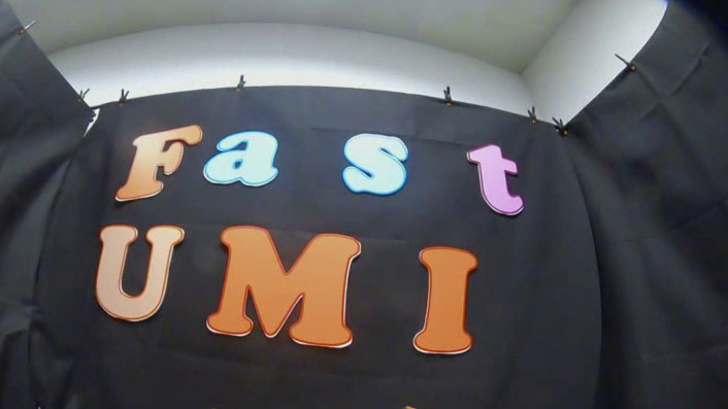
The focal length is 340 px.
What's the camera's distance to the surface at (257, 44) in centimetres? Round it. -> Approx. 200 centimeters.
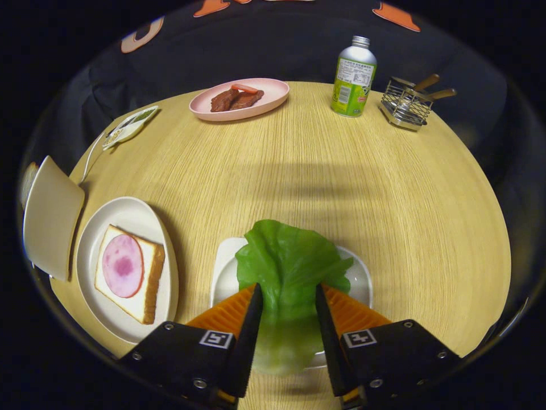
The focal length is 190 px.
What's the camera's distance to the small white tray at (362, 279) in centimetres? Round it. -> Approx. 14 centimeters.
